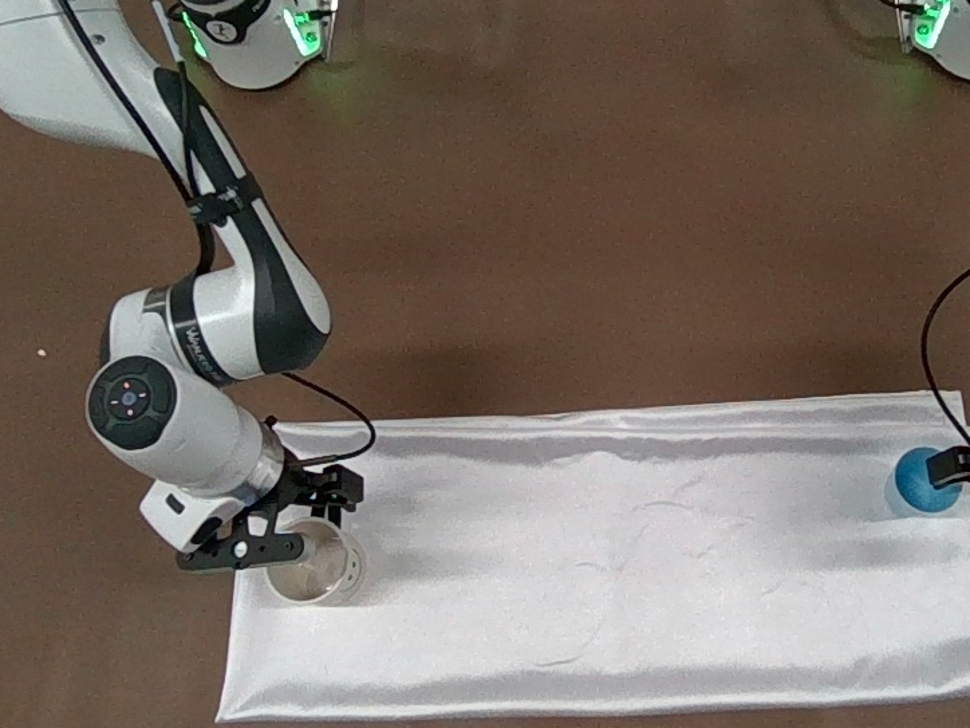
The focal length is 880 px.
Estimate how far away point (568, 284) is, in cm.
115.8
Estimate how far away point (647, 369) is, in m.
1.12
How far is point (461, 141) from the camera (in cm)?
124.3
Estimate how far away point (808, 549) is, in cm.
102.9
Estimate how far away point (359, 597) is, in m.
1.02
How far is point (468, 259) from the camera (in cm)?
117.7
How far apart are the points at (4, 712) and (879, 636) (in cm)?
99.0
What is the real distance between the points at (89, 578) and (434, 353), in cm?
48.2
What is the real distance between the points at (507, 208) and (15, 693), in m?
0.81
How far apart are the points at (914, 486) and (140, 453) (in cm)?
81.5
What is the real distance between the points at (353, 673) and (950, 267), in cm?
88.9
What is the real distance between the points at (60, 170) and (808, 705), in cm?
121.5
